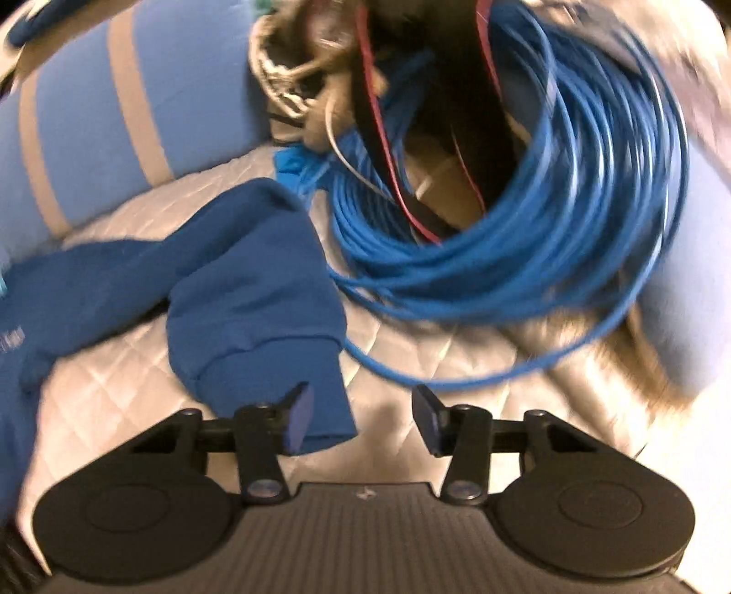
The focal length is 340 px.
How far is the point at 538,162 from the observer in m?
0.136

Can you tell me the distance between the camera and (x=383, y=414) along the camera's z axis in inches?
5.99

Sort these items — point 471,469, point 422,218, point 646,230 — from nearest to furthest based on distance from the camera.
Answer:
point 471,469
point 646,230
point 422,218

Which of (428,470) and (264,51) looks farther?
(264,51)

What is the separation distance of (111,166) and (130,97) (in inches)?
3.87

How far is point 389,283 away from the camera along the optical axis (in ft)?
0.614

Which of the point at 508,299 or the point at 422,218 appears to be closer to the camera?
the point at 508,299

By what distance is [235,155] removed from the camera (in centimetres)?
40.7

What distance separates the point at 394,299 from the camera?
0.189m

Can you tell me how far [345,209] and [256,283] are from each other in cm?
8.9

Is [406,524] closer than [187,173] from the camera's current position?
Yes

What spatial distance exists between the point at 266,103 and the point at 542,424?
461 millimetres

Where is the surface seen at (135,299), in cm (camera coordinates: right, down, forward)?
(-15.8, -0.5, 20.1)

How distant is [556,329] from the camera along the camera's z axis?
0.153 metres

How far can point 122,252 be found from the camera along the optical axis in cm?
26.4

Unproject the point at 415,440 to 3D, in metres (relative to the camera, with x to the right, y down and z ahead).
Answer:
(0.023, 0.059, 0.142)

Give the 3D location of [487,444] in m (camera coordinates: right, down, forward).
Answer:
(0.029, 0.032, 0.071)

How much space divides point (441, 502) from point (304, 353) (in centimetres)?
12.4

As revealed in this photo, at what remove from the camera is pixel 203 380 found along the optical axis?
0.161 metres

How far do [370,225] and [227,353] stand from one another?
0.413 ft

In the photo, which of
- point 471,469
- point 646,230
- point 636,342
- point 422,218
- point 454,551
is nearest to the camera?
point 454,551

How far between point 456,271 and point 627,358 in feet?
0.349

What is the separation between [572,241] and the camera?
0.437 ft
